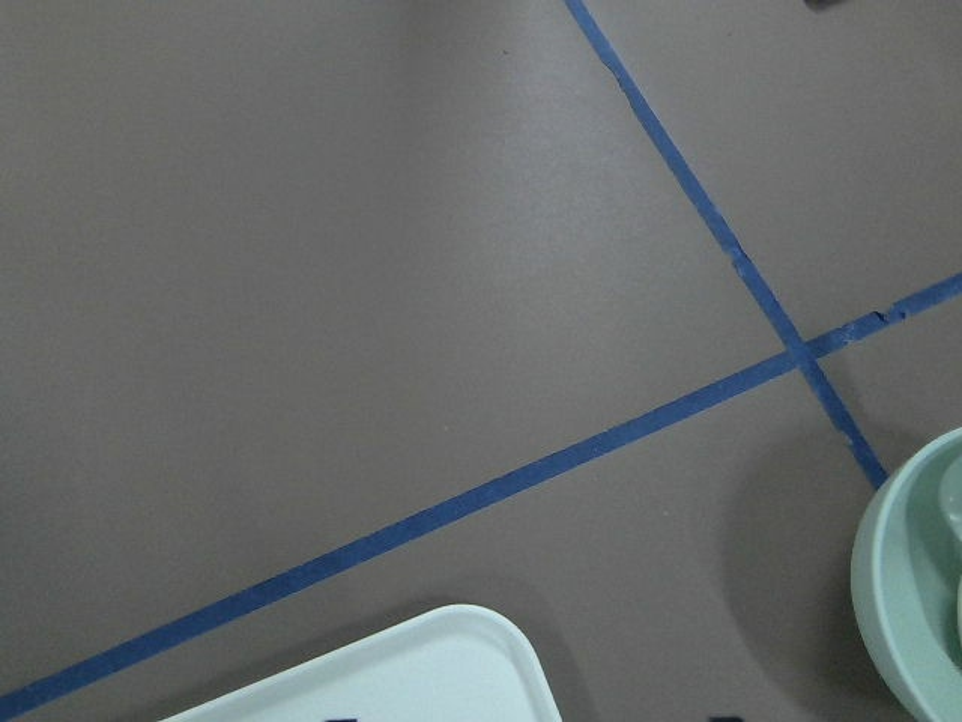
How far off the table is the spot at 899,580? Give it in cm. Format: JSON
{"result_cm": 2.2}
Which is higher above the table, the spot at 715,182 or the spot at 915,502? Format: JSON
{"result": "spot at 915,502"}
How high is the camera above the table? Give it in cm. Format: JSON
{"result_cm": 32.1}
